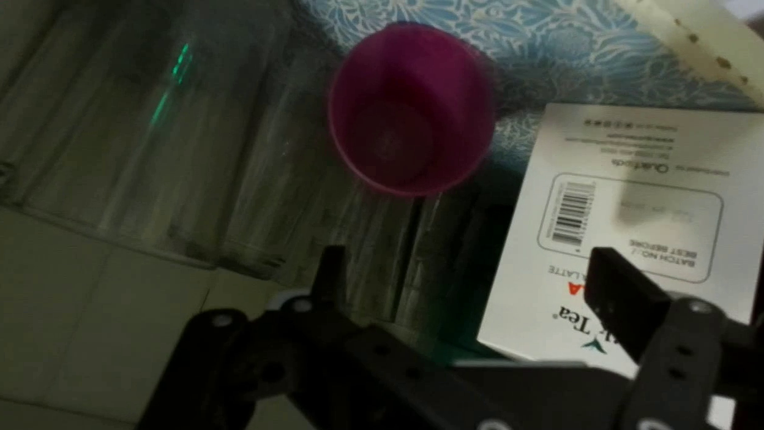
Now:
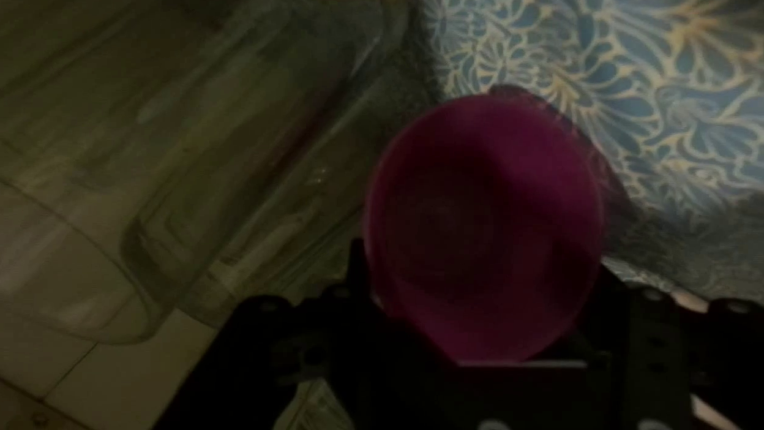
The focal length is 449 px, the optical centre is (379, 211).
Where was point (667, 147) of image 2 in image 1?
[467, 6]
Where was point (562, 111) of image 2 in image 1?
[406, 15]
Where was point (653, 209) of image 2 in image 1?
[493, 53]
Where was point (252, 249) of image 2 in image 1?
[258, 217]
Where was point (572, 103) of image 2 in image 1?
[406, 7]
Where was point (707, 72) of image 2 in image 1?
out of view
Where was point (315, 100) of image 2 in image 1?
[252, 82]
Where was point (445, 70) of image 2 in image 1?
[331, 27]
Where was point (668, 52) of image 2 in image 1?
out of view
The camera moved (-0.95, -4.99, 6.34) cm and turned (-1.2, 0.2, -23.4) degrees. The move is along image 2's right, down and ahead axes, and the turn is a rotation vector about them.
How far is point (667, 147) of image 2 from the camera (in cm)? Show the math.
Match in image 1: (467, 6)
Lens distortion: small
Corrected for the turn = (467, 6) rotated by (1.2, -0.2, 23.4) degrees = (543, 47)
Disparity in x = 543 - 667 = -124 px
Pixels from centre = 543 - 379 = 164 px
Depth = (focal length * move right - pixels from centre * move ahead) / disparity = (449 * (-0.95) - 164 * 6.34) / (-124) = (-426.55 - 1039.76) / (-124) = -1466.31 / (-124) = 11.8 cm
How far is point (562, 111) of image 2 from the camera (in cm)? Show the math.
Match in image 1: (406, 15)
Lens distortion: small
Corrected for the turn = (406, 15) rotated by (1.2, -0.2, 23.4) degrees = (483, 31)
Disparity in y = 31 - 111 = -80 px
Pixels from centre = 31 - 211 = -180 px
Depth = (focal length * move down - pixels from centre * move ahead) / disparity = (449 * (-4.99) - (-180) * 6.34) / (-80) = (-2240.51 - (-1141.2)) / (-80) = -1099.31 / (-80) = 13.7 cm
